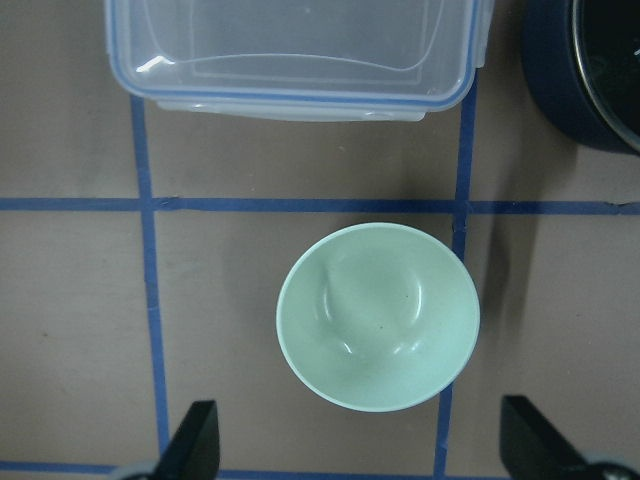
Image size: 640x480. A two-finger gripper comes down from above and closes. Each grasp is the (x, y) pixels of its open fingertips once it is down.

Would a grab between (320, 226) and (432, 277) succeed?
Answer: No

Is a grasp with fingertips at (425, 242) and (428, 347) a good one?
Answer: No

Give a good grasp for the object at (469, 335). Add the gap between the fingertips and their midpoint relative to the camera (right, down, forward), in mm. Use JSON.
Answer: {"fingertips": [[372, 305], [482, 287]], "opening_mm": 79, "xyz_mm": [75, 40, 331]}

